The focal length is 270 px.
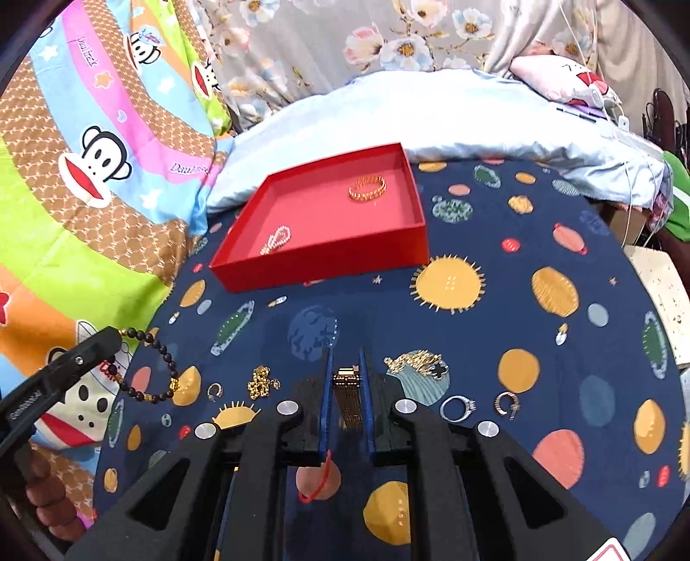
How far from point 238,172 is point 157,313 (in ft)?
1.182

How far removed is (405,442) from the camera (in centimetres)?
6.7

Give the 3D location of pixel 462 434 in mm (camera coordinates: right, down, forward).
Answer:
(35, 44, 67)

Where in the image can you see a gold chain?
(262, 382)

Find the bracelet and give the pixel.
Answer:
(149, 367)

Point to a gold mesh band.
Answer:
(348, 395)

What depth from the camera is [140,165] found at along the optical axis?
17.96 inches

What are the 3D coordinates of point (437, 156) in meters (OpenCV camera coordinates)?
(0.150, -0.223, 0.387)

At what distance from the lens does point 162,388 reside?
246mm

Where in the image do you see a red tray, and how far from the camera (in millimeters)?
(242, 276), 289 millimeters

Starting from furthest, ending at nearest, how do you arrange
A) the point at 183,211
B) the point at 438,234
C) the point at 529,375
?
the point at 183,211 → the point at 438,234 → the point at 529,375

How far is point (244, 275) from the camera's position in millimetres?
287

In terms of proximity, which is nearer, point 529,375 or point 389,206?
point 529,375

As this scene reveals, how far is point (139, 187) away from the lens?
443 mm

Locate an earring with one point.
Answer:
(507, 404)

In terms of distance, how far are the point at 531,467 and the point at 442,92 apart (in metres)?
0.987

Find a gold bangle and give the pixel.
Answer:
(367, 189)

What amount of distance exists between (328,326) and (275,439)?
18.0 cm

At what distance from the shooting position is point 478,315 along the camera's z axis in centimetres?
20.6

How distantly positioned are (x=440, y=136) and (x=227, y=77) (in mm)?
1033

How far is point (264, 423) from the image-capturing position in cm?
6.8

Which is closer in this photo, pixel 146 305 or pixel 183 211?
pixel 146 305

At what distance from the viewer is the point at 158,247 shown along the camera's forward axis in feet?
1.322
